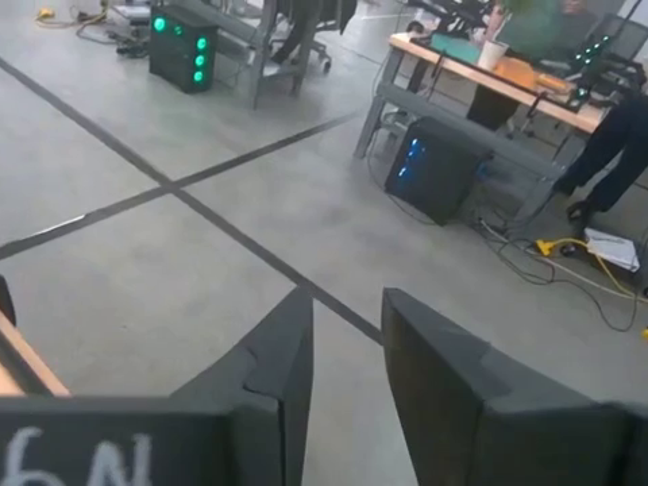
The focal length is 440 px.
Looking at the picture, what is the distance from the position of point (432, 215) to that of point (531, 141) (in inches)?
29.36

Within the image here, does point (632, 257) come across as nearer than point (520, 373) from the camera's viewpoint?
No

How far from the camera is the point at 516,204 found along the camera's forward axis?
10.017 feet

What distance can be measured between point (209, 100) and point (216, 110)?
0.16 m

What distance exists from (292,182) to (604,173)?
7.961 ft

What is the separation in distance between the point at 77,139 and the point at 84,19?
2.27 m

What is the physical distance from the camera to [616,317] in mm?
2658

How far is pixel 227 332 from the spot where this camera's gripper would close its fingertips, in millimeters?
1764

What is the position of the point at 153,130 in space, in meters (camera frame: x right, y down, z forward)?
(-1.143, -0.754, 2.854)

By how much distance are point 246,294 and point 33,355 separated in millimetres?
1414

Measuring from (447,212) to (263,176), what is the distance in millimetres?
1205

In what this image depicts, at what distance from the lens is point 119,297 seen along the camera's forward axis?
177.3 cm

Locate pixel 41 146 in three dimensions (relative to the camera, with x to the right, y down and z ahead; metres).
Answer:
(-1.620, -0.553, 2.394)

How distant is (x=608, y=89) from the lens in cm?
276.7

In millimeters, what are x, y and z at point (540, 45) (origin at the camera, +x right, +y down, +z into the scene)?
(1404, -1286, 2920)

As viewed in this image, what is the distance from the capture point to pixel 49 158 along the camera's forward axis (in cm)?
232.9

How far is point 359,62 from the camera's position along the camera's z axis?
5.09 meters

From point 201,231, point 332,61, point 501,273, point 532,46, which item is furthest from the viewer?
point 332,61

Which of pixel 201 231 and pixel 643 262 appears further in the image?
pixel 643 262

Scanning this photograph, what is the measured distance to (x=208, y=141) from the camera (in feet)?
9.66

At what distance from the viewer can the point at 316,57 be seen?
15.731ft

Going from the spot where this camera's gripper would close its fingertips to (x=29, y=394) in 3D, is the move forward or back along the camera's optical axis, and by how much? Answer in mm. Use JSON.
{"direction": "forward", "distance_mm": 428}

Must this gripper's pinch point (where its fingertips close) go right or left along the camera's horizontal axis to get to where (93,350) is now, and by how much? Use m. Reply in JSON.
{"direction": "left", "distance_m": 0.853}

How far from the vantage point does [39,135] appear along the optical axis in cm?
246.7

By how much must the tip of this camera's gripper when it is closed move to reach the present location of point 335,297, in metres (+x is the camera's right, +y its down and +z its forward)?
(0.048, 0.245, 2.025)

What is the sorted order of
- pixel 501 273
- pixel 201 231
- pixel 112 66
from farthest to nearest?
pixel 112 66 > pixel 501 273 > pixel 201 231

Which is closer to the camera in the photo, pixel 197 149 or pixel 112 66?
pixel 197 149
